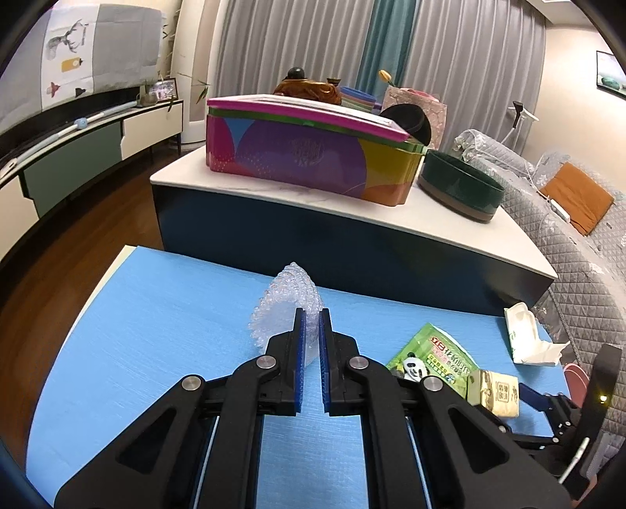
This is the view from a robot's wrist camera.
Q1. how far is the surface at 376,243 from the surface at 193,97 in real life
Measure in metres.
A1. 1.710 metres

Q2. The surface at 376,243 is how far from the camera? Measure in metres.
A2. 0.237 metres

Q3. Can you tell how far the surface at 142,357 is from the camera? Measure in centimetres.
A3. 16.5 centimetres

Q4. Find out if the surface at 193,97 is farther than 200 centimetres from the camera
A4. nope

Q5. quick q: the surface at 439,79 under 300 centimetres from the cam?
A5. yep

